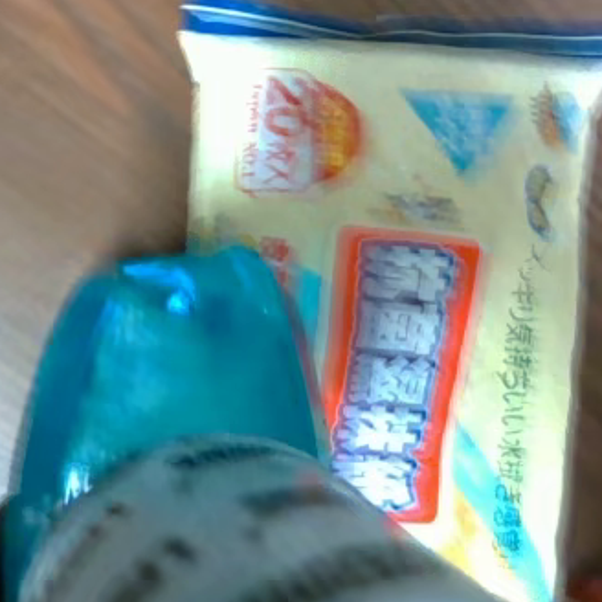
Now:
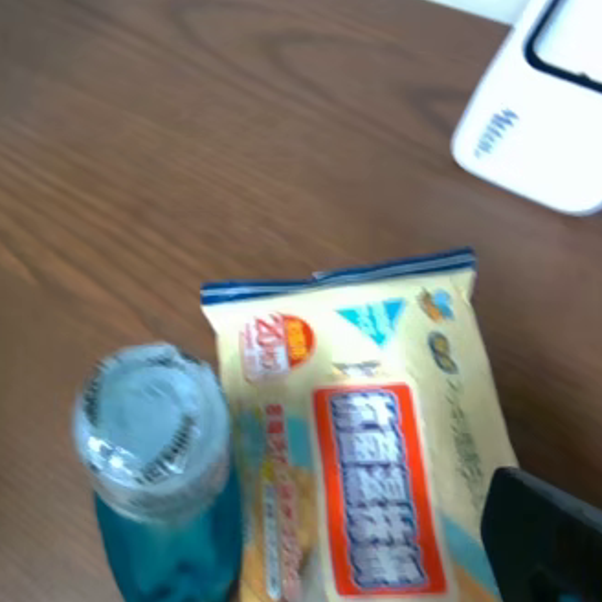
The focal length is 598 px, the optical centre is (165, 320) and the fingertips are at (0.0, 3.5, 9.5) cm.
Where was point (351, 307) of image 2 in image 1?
[431, 96]
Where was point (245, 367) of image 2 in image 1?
[240, 165]
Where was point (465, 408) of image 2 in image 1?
[538, 290]
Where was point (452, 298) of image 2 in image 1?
[580, 112]
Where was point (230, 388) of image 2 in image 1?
[210, 194]
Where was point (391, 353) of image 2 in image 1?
[472, 189]
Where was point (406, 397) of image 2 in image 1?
[471, 263]
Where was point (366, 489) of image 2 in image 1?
[376, 386]
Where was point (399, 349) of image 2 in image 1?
[484, 185]
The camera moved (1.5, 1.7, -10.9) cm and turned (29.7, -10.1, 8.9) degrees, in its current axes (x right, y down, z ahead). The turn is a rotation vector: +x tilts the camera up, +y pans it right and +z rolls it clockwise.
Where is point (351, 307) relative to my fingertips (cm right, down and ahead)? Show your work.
Match in image 1: (431, 96)
Lens distortion: small
With the camera's turn undone = (431, 96) rotated by (-29.7, 10.1, -8.9) degrees = (529, 363)
Disparity in x = 529 - 351 = 178 px
Pixels from centre = 529 - 165 = 364 px
Depth = (focal length * move right - pixels from centre * move ahead) / disparity = (598 * 1.5 - 364 * (-10.9)) / 178 = (897 - (-3967.6)) / 178 = 4864.6 / 178 = 27.3 cm
Right of the camera = (x - centre x) * depth / focal length = (351 - 165) * 27.3 / 598 = 8.5 cm
Down from the camera = (y - centre y) * depth / focal length = (307 - 320) * 27.3 / 598 = -0.6 cm
Offset = (right, down, depth) - fingertips = (8.5, -0.6, 27.3) - (0.0, 3.5, 9.5) = (8.5, -4.1, 17.8) cm
Between the fingers? no
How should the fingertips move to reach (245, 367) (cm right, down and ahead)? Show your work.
Match in image 1: (240, 165)
Lens distortion: small
With the camera's turn undone = (240, 165) rotated by (-29.7, 10.1, -8.9) degrees = (351, 463)
Disparity in x = 351 - 245 = 106 px
Pixels from centre = 351 - 165 = 186 px
Depth = (focal length * move right - pixels from centre * move ahead) / disparity = (598 * 1.5 - 186 * (-10.9)) / 106 = (897 - (-2027.4)) / 106 = 2924.4 / 106 = 27.6 cm
Right of the camera = (x - centre x) * depth / focal length = (245 - 165) * 27.6 / 598 = 3.7 cm
Down from the camera = (y - centre y) * depth / focal length = (367 - 320) * 27.6 / 598 = 2.2 cm
Offset = (right, down, depth) - fingertips = (3.7, 2.2, 27.6) - (0.0, 3.5, 9.5) = (3.7, -1.3, 18.1) cm
Between the fingers? no
